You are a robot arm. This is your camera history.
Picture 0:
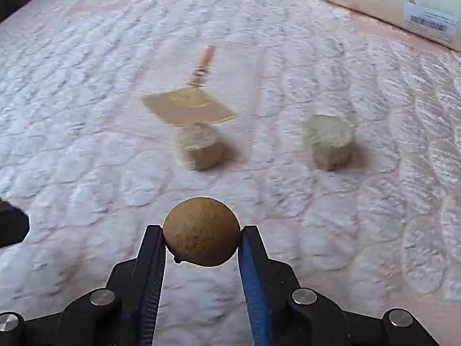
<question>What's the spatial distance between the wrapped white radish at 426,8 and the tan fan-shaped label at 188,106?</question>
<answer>25.5 cm.</answer>
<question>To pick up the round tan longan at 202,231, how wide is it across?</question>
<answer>2.8 cm.</answer>
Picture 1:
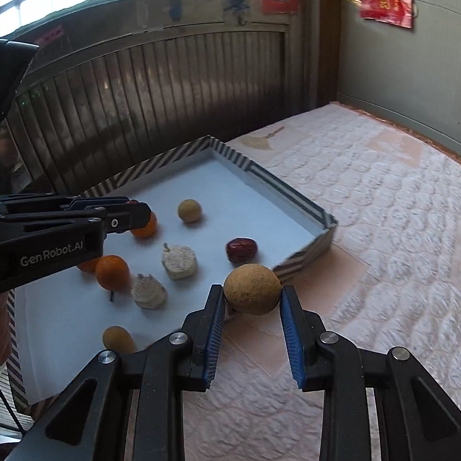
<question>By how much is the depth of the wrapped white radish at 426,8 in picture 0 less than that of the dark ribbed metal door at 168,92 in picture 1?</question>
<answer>14.3 cm.</answer>
